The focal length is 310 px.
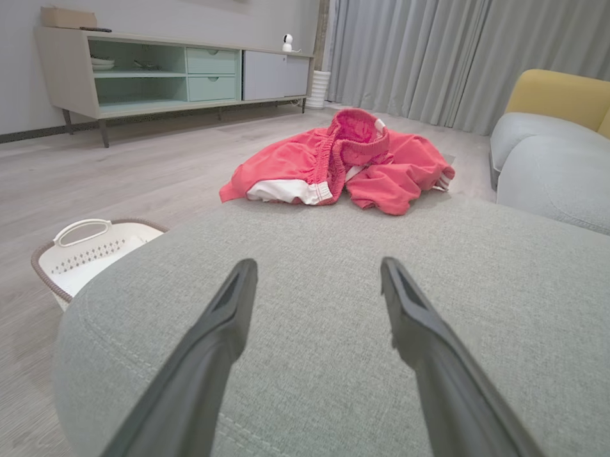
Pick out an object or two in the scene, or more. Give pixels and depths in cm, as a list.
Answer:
- low cabinet (164, 72): 180.8 cm
- yellow-backed sofa (600, 170): 79.6 cm

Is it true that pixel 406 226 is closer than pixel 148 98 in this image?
Yes

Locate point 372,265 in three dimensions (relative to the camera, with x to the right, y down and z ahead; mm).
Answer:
(62, 34, 284)

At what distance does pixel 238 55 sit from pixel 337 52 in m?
2.12

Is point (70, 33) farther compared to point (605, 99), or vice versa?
point (605, 99)

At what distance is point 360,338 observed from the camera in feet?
0.71

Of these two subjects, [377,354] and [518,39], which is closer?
[377,354]

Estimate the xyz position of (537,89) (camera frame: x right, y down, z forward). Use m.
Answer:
(1.812, -1.088, 2.351)

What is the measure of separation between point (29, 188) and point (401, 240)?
142.3 centimetres

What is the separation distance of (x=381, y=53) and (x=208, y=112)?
222.4 cm

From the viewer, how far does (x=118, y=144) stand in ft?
5.61

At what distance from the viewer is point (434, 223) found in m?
0.36

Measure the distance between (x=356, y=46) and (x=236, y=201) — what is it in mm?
3964

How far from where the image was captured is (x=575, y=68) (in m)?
2.77

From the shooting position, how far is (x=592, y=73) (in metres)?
2.72

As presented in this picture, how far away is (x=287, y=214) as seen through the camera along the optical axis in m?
0.37

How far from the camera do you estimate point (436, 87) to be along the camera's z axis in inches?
134.56

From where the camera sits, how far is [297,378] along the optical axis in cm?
19.5
